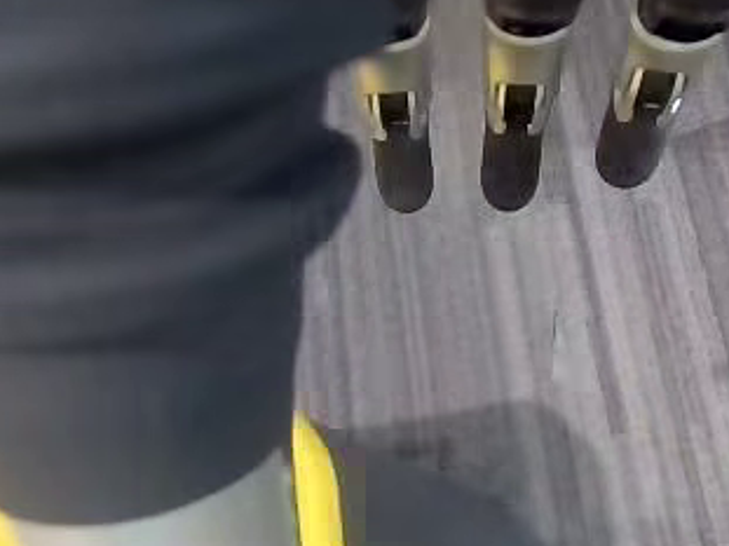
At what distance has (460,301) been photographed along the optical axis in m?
0.739

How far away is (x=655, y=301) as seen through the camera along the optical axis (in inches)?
24.80

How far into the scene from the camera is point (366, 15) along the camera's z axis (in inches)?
2.08

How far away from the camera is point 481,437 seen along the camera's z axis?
2.180 ft

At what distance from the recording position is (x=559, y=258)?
2.287ft

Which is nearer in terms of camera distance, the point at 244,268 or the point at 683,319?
the point at 244,268

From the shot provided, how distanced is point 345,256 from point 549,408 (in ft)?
1.060

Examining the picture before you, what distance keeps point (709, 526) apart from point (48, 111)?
60.9 cm

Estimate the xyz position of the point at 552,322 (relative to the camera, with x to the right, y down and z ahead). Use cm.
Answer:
(18.1, 4.7, 67.4)

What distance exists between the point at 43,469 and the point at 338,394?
0.741m

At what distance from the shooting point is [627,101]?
15.0 cm

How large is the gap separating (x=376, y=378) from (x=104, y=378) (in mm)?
723

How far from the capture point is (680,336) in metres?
0.605

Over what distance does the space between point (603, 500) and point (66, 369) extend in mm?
610

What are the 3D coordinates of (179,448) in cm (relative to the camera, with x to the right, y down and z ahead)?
(-1.3, 1.2, 4.9)

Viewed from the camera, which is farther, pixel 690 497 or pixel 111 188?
pixel 690 497

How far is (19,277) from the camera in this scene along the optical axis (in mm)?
43

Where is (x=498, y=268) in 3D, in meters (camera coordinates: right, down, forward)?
(0.138, -0.005, 0.731)

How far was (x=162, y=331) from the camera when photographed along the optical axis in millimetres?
46

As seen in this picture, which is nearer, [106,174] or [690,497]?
[106,174]

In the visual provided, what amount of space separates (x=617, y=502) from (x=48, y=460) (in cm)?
60.5
